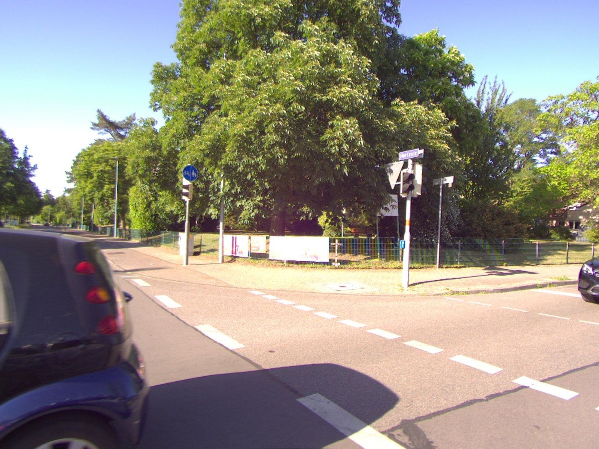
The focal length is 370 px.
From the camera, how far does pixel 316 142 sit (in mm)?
10868

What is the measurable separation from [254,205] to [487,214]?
1162 cm

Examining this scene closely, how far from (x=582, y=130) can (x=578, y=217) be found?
3802 centimetres

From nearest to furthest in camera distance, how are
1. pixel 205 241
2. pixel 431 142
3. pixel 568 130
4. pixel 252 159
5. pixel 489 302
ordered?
pixel 489 302, pixel 252 159, pixel 431 142, pixel 205 241, pixel 568 130

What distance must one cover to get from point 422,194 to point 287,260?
6354 millimetres

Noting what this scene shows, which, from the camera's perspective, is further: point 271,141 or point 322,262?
point 322,262

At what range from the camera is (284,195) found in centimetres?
1360

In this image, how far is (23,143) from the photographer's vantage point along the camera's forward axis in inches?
2495

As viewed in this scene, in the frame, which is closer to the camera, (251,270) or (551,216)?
(251,270)

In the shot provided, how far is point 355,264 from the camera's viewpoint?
40.9 ft

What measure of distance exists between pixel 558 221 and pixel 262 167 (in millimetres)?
52532

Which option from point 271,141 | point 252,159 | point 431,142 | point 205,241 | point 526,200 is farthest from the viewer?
point 526,200

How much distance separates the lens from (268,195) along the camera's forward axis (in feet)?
49.2

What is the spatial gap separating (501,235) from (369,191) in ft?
30.5

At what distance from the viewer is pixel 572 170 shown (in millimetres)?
24865

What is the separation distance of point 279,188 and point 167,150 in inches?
387

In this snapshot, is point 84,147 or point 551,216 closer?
point 84,147

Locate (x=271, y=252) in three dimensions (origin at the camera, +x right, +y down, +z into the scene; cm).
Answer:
(-104, 98, 1357)

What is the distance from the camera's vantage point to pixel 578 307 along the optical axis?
7.34 metres

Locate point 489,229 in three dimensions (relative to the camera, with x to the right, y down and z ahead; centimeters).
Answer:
(927, 24, 1811)

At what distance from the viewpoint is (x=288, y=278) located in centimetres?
1014

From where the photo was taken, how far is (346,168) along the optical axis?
12.3m

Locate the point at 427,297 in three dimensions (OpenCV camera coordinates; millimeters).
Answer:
(2777, 1527, 8025)
